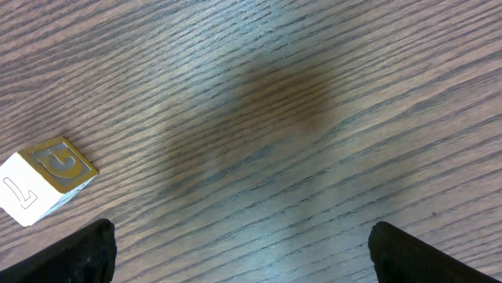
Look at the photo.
Report fingertip-to-single cube located at (x=47, y=180) range.

about 10.2cm

